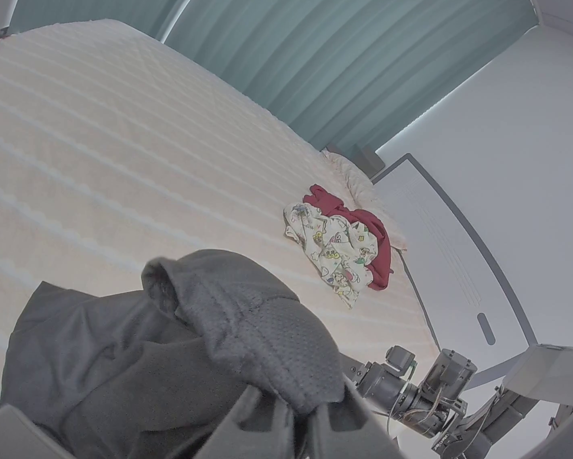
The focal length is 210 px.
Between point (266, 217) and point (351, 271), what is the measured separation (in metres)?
0.249

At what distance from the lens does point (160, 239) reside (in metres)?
0.298

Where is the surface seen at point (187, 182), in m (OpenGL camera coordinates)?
(-0.201, 0.095, -0.405)

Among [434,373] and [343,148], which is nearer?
[434,373]

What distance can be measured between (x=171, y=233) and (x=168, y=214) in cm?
3.8

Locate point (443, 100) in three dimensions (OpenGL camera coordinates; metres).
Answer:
(1.281, 1.094, -1.315)

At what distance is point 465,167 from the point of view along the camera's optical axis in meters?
1.029

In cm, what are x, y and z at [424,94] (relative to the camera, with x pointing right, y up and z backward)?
(109.5, 112.1, -133.1)

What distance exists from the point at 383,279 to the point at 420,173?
1013 millimetres

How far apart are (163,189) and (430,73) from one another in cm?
193.3

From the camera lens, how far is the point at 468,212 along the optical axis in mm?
930

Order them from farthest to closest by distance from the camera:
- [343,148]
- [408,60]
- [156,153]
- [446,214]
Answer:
[343,148] > [408,60] > [446,214] > [156,153]

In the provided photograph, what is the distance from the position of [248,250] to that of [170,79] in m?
0.708

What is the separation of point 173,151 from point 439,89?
6.488ft

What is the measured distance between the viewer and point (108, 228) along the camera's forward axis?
24.7 centimetres

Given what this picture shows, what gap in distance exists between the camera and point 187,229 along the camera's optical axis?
344 millimetres

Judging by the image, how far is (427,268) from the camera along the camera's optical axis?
100.0 centimetres

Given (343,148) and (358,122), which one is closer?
(358,122)

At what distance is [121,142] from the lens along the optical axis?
1.110 feet

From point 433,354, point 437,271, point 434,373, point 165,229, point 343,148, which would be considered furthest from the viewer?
point 343,148

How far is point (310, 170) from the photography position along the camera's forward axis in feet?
3.209

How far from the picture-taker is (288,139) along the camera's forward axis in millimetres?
1038

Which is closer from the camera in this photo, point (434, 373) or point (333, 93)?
point (434, 373)
